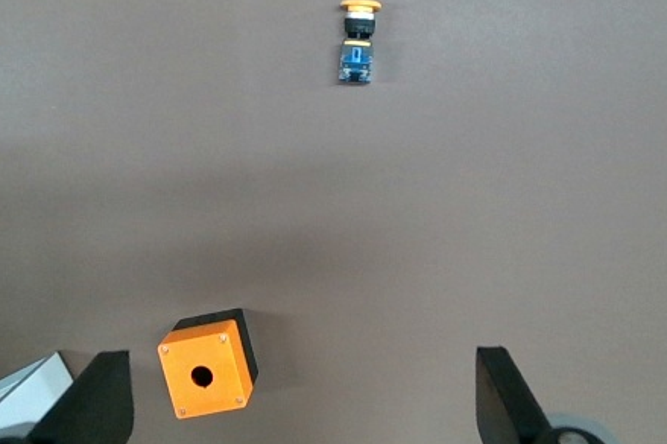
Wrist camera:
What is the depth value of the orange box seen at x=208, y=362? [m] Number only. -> 0.561
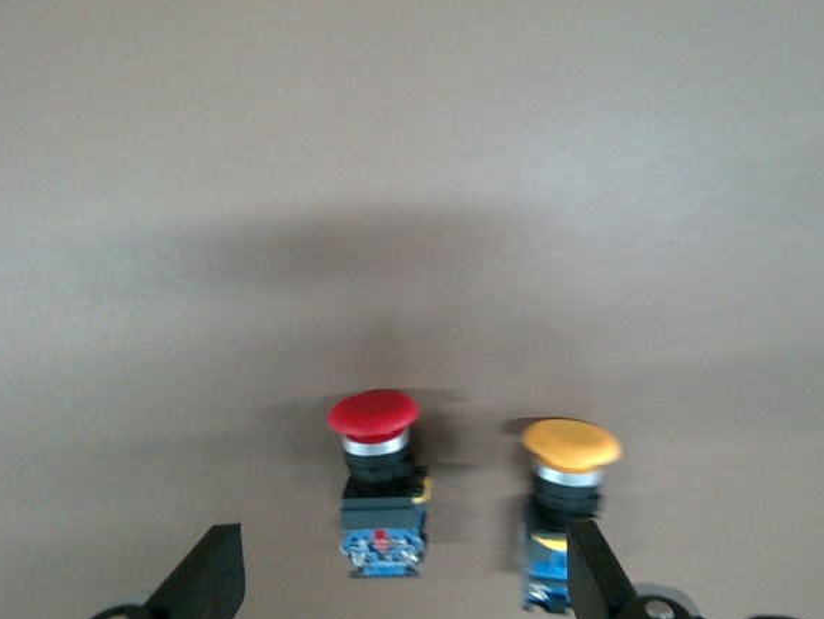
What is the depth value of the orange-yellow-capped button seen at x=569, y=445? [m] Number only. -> 0.228
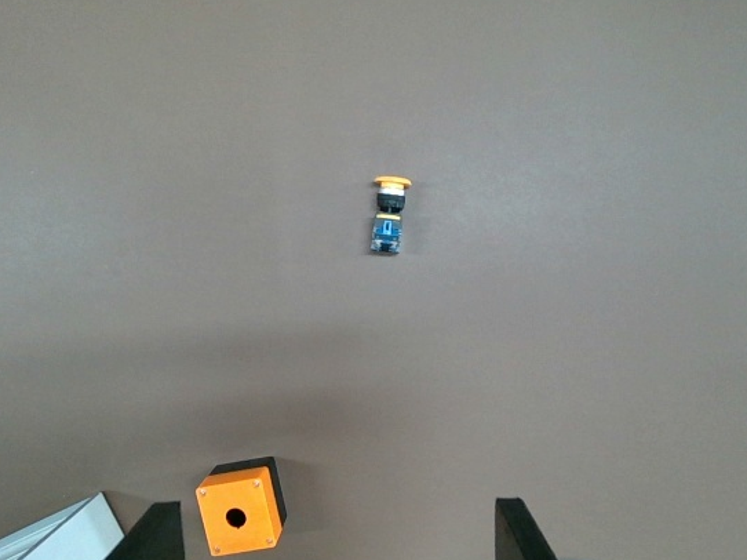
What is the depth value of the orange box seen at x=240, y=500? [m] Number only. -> 0.553
